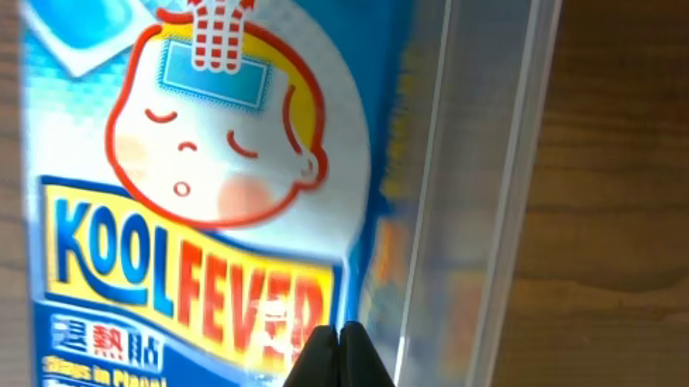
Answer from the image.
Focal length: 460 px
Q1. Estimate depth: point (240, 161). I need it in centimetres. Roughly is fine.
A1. It's 13 cm away.

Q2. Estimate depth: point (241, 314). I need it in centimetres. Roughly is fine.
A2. It's 14 cm away.

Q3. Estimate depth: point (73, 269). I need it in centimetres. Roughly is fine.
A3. It's 13 cm away.

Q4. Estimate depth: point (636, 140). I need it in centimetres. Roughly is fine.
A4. It's 19 cm away.

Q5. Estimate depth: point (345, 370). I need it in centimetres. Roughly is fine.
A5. It's 7 cm away.

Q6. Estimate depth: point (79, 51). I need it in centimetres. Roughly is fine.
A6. It's 12 cm away.

